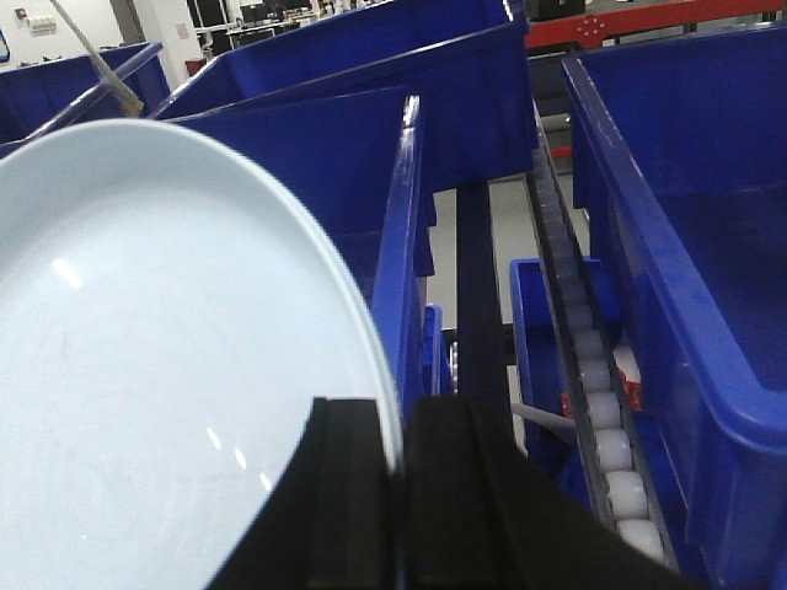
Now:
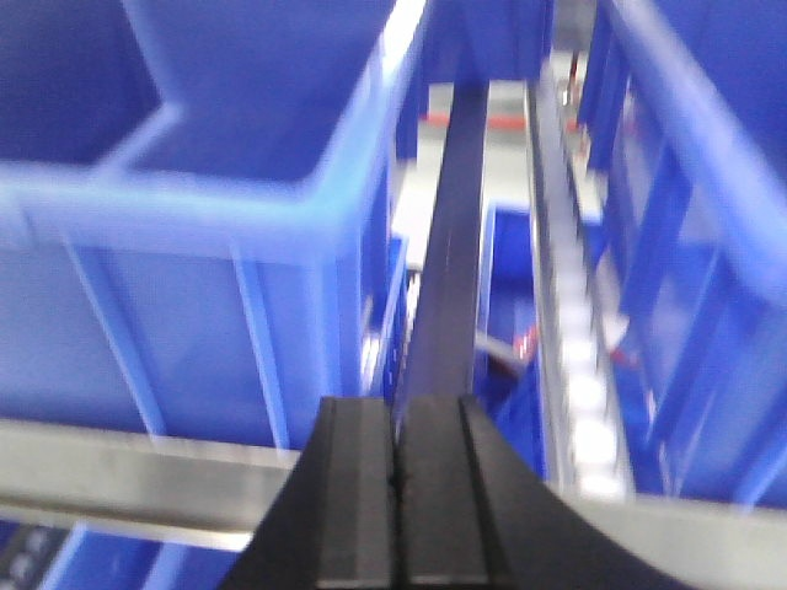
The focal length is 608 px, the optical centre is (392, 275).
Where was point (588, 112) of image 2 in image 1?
[583, 200]
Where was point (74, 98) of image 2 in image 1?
hidden
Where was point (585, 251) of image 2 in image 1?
[604, 342]
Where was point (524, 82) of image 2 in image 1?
[520, 174]
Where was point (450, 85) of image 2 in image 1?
[453, 189]
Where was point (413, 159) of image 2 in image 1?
[431, 271]
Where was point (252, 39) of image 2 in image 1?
hidden
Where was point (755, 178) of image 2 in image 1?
[720, 339]
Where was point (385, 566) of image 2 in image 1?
on the gripper
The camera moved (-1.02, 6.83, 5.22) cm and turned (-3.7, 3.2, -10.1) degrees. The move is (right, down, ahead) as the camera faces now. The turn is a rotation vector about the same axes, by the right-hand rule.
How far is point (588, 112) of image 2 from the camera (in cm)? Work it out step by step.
Same point in image 1: (583, 200)
Lens distortion: small
Corrected for the turn = (583, 200) rotated by (3.7, -3.2, 10.1) degrees = (561, 193)
Disparity in y = 193 - 112 = 81 px
Pixels from centre = 193 - 275 = -82 px
Depth = (focal length × move down - pixels from centre × move ahead) / disparity = (608 × 6.83 - (-82) × 5.22) / 81 = (4152.64 - (-428.04)) / 81 = 4580.68 / 81 = 56.6 cm
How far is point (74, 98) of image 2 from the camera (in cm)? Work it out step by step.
Same point in image 1: hidden, so can't triangulate
Estimated depth ≈ 57.8 cm
